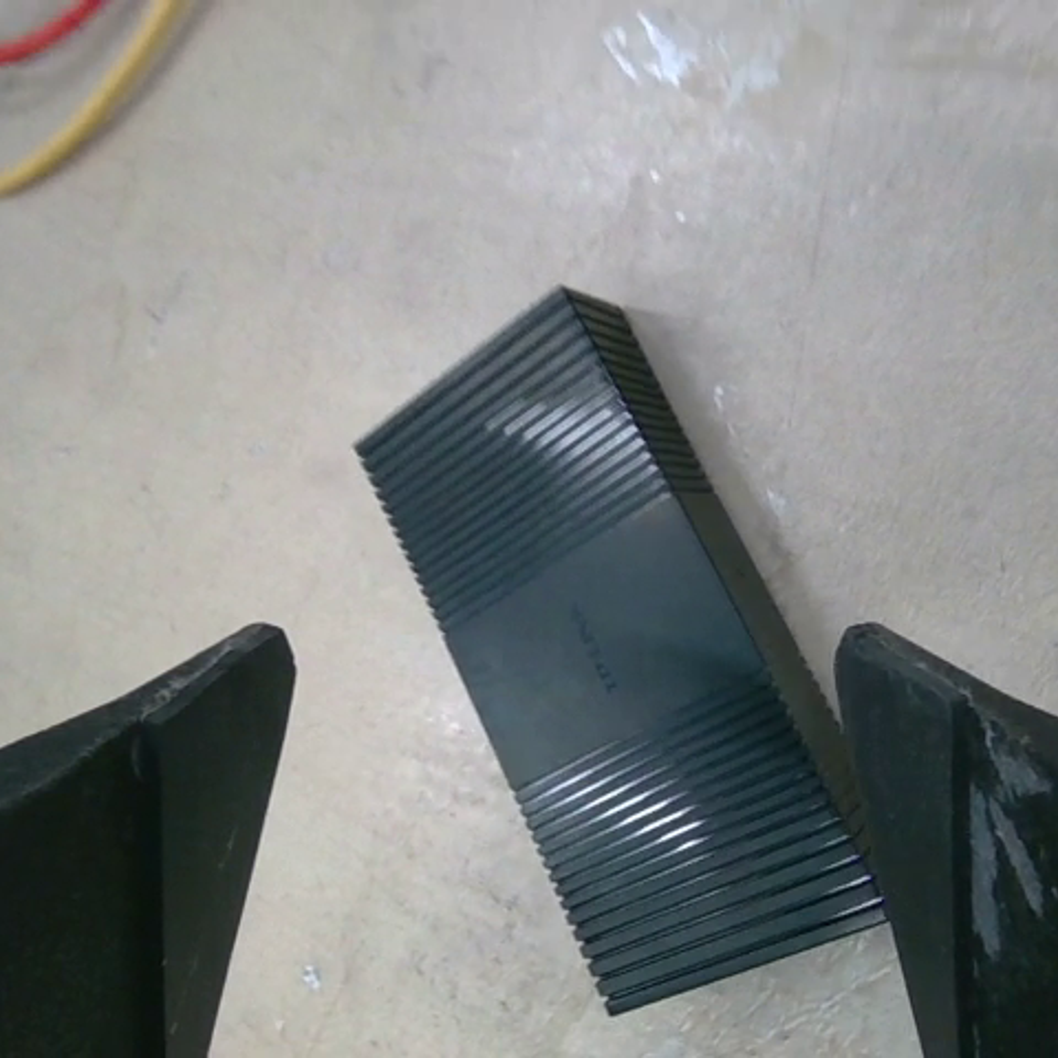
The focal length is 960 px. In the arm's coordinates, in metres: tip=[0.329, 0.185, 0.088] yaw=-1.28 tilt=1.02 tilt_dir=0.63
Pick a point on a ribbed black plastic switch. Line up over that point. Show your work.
Ribbed black plastic switch: pixel (616, 633)
Spot straight below the gripper: (678, 700)
Error right in the image ≈ -0.013 m
Error up in the image ≈ 0.013 m
Image right, in the arm's axes = (cos(yaw), sin(yaw)) = (cos(-1.28), sin(-1.28)) = (0.287, -0.958)
Image up, in the arm's axes = (-sin(yaw), cos(yaw)) = (0.958, 0.287)
Move = error right × image right + error up × image up = -0.013 × (0.287, -0.958) + 0.013 × (0.958, 0.287) = (0.009, 0.016) m
New position = tip + move = (0.329, 0.185) + (0.009, 0.016) = (0.338, 0.201) m
Distance to move = √(0.009² + 0.016²) = 0.018 m
Lined up to begin with (within 0.02 m)? 0.018 < 0.02, so yes
